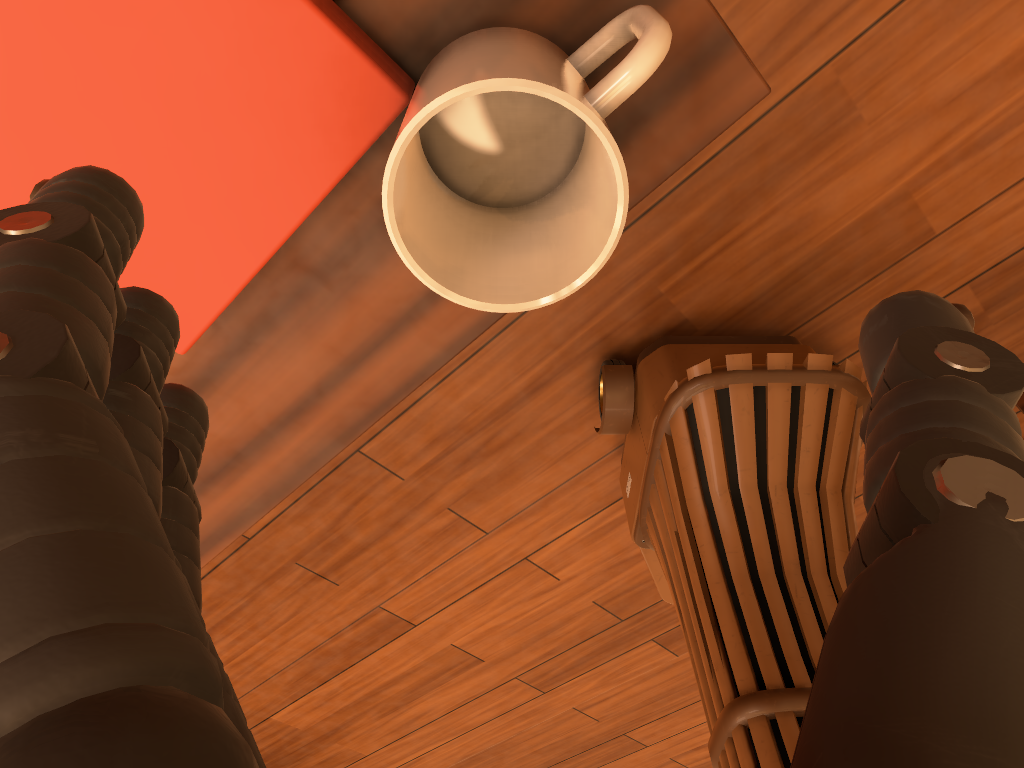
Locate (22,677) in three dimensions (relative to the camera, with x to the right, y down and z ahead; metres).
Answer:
(-0.030, 0.018, 0.042)

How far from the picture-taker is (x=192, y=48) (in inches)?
10.94

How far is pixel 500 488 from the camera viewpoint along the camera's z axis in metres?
1.55

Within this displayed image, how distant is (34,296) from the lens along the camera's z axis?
8.0 cm

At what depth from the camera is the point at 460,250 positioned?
0.990 feet

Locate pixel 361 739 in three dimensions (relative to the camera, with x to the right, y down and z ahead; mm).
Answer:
(-494, 1167, 2261)

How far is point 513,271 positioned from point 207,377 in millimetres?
223

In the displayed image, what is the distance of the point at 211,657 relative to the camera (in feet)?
0.17

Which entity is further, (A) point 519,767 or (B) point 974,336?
(A) point 519,767

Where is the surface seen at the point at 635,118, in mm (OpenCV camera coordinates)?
(59, -126, 327)

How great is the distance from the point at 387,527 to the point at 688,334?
823mm

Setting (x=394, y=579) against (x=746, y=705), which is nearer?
(x=746, y=705)

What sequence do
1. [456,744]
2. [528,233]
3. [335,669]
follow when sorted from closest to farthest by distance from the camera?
[528,233], [335,669], [456,744]

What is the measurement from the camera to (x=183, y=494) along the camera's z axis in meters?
0.12

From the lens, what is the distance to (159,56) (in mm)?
279

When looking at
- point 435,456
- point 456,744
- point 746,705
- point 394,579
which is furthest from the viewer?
point 456,744

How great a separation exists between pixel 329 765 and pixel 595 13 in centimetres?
262.9

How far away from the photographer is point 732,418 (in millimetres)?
1032

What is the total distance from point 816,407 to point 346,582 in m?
1.22

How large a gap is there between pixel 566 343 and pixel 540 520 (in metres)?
0.51

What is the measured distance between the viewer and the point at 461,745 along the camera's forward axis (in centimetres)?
230.5

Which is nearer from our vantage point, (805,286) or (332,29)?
(332,29)

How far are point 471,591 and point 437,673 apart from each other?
1.351 feet
